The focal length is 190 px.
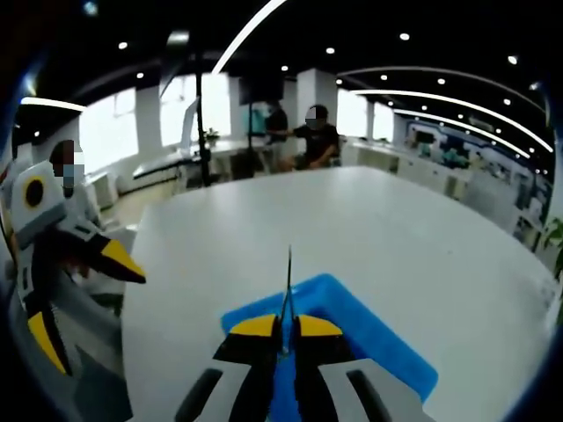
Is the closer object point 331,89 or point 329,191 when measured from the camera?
point 329,191

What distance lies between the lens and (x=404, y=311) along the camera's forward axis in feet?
0.634

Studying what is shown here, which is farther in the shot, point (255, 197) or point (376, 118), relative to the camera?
point (376, 118)

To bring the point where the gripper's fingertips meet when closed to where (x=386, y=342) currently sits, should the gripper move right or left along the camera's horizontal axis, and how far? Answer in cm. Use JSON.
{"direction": "right", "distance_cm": 8.9}

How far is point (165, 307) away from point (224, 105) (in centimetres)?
410.8

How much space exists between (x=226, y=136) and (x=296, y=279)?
397.7 centimetres

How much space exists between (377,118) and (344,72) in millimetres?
2254

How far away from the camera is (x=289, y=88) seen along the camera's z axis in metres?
3.479

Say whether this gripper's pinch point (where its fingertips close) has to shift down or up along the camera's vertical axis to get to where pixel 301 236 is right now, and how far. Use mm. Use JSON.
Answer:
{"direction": "up", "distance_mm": 38}

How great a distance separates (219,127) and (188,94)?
3.427 feet

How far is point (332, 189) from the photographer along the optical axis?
60.7cm

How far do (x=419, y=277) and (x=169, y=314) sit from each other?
15.08 inches

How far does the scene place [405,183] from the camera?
2.484 feet

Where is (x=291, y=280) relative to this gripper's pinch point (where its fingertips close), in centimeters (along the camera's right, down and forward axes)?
(0.7, 1.8, 13.3)

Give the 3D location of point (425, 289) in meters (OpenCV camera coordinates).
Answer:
(0.224, 0.103, 0.219)

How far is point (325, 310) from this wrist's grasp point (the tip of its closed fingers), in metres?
0.095

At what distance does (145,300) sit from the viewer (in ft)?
0.657

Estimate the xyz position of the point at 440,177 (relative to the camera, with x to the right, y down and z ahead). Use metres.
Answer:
(1.905, -0.576, 1.619)

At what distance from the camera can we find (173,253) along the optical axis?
11.84 inches

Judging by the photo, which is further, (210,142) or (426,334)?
(210,142)

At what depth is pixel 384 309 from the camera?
20.2 cm

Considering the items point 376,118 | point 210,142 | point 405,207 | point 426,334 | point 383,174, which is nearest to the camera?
point 426,334

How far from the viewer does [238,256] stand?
0.304 metres

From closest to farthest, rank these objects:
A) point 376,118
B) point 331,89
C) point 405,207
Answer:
1. point 405,207
2. point 331,89
3. point 376,118

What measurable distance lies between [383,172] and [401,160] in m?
1.659

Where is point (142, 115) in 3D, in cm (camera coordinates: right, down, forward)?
(-287.2, -222.0, 248.0)

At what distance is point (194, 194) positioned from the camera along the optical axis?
576 millimetres
